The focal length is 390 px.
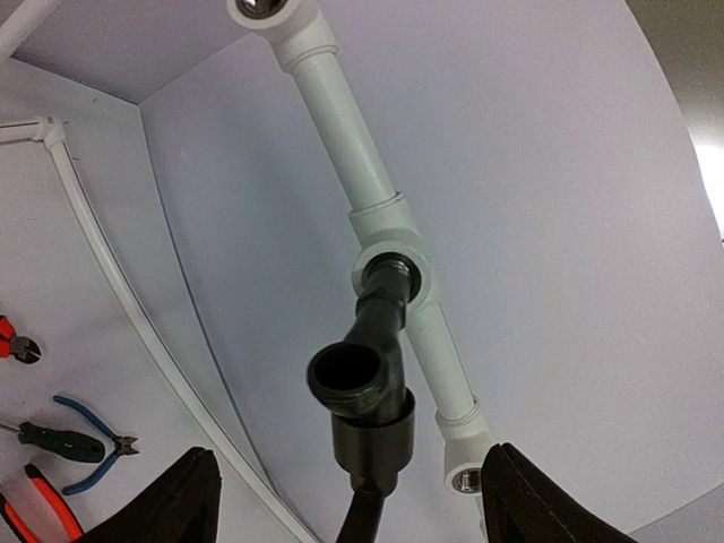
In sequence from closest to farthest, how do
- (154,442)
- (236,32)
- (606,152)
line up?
(154,442)
(606,152)
(236,32)

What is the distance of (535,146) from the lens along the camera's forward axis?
52.1 centimetres

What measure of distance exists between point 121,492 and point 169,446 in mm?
109

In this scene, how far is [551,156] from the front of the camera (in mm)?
517

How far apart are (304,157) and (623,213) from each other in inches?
20.17

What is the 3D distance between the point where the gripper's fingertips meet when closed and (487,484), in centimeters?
3.9

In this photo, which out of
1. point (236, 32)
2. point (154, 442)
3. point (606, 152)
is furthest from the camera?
point (236, 32)

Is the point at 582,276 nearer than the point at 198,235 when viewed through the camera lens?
Yes

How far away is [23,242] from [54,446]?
0.228 m

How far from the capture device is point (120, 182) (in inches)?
20.88

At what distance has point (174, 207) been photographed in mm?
641

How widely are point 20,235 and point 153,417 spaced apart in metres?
0.284

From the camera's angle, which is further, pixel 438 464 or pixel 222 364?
pixel 222 364

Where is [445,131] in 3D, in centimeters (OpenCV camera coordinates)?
(13.5, -21.0, 54.5)

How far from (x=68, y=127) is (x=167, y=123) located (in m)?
0.216

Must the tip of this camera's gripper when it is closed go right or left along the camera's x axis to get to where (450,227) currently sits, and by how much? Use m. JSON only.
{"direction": "right", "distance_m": 0.142}

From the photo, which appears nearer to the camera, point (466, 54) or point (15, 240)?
point (15, 240)

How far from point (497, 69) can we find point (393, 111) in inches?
7.09

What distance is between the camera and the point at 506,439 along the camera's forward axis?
56.4cm

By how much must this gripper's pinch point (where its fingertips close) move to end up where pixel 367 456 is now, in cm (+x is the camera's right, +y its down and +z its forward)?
(0.4, 0.0, 0.9)

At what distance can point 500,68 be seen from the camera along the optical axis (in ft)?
1.701

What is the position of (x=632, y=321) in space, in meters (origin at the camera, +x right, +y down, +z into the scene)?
(0.446, 0.079, 0.510)

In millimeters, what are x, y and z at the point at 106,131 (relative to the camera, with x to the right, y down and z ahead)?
(-408, -232, 524)

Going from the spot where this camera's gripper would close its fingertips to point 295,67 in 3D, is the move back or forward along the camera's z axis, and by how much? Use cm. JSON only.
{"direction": "forward", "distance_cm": 7.5}

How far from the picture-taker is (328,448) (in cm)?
62.6

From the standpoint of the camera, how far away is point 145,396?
44.4 centimetres

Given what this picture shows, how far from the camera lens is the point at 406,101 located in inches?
21.68
